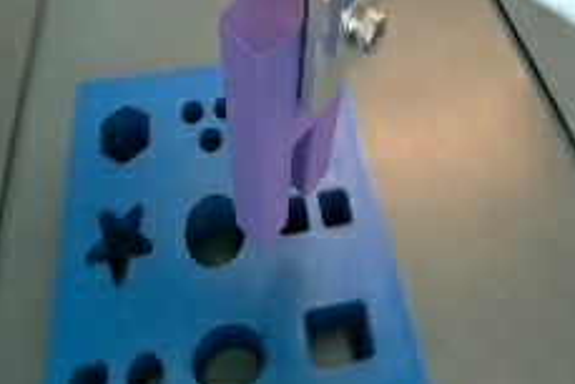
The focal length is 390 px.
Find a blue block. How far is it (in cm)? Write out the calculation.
Pixel: (322, 312)
Edges: (59, 263), (392, 263)
Size in pixels = 392 - 59 = 333 px
Physical size ≈ 22.7 cm
Distance from the camera = focal length × physical size / size in pixels = 390 × 22.7 / 333 = 26.6 cm
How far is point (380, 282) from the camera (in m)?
0.266
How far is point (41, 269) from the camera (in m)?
0.309
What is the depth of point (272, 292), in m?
0.260
